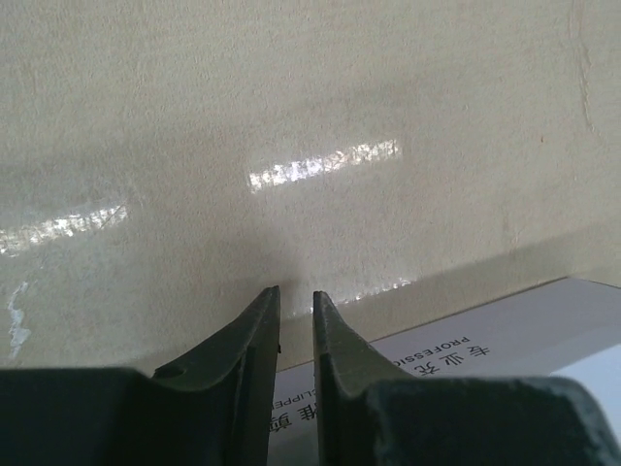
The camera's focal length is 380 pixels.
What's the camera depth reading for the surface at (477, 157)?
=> 18.1 centimetres
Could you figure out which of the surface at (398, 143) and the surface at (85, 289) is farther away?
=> the surface at (398, 143)
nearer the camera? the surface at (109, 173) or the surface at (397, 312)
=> the surface at (109, 173)
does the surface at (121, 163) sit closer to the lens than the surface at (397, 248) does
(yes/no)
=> yes
